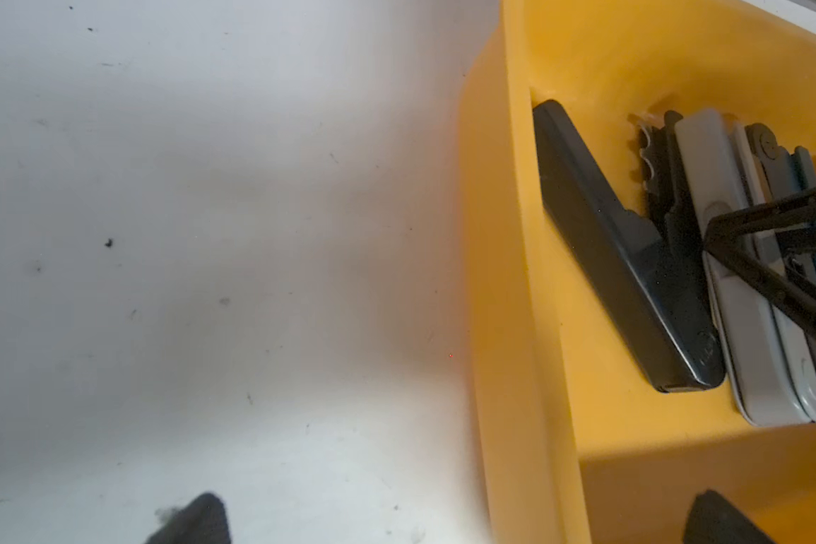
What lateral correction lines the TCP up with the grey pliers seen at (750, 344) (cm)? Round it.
right: 13 cm
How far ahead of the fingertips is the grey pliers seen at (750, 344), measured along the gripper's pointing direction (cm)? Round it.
11 cm
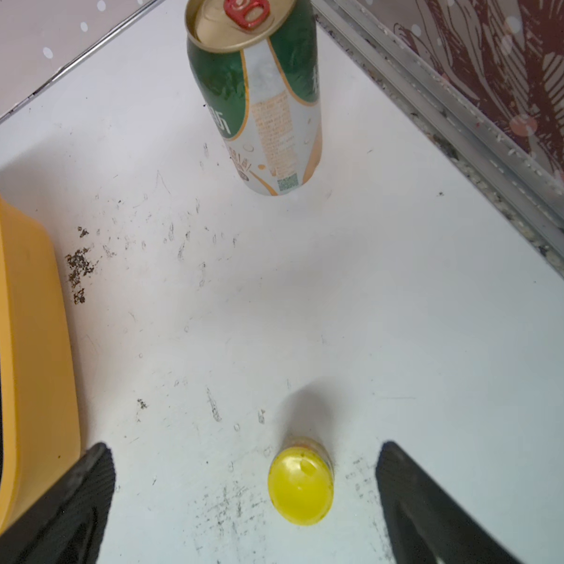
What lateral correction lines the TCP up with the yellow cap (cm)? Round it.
right: 3 cm
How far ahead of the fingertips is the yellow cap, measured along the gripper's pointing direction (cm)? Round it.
4 cm
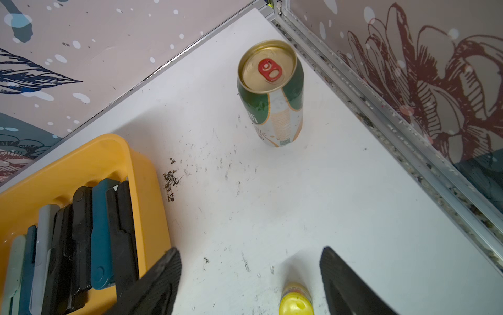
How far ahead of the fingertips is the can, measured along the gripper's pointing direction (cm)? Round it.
9 cm
